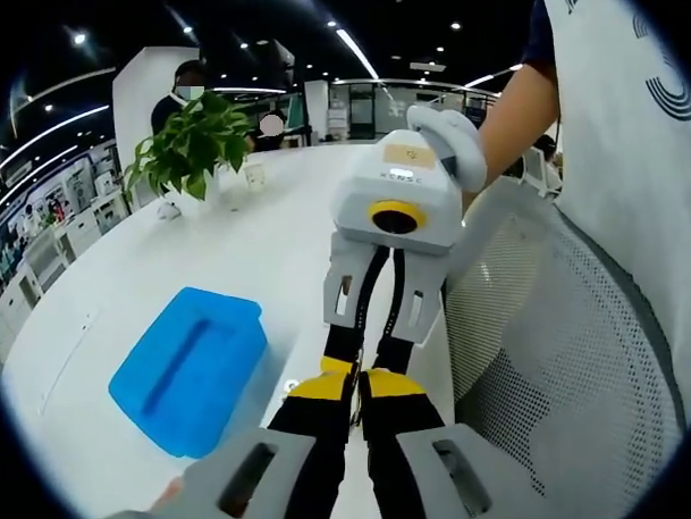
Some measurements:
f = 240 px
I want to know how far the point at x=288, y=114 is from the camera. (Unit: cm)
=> 145.1 centimetres.
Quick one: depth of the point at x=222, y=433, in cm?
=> I'd say 15.1 centimetres.
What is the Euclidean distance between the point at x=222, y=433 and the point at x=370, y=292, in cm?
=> I'd say 18.4 centimetres.
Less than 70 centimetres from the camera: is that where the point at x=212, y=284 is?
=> Yes.
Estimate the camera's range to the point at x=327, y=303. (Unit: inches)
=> 6.2 inches from the camera.
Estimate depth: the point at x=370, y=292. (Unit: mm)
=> Maybe 168 millimetres.
